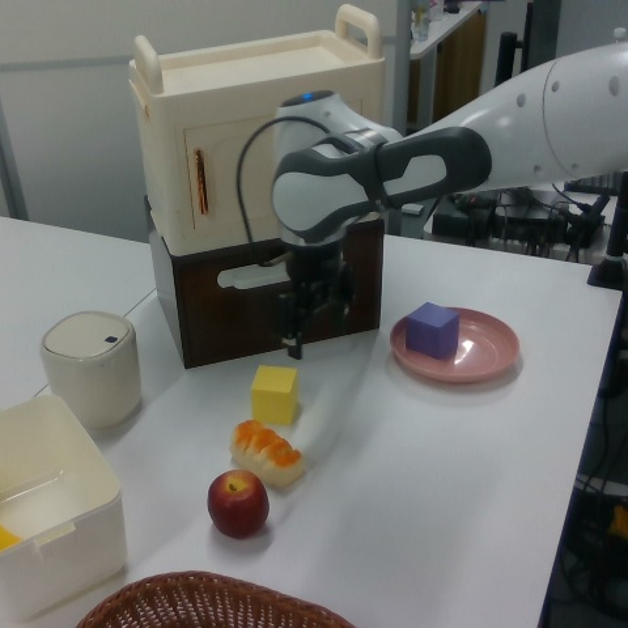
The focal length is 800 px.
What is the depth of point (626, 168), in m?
0.684
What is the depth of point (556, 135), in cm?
68.2
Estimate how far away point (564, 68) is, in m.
0.681
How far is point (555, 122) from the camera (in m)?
0.679
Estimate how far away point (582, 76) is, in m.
0.662
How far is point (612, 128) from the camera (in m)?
0.648
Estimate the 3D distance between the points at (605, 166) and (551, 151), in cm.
4.6
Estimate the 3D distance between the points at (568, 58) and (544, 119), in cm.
6.0
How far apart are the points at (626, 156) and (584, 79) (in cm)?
7.3
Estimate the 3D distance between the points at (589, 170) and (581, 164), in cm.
1.3
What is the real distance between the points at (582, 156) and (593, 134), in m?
0.024
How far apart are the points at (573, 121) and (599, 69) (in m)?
0.043
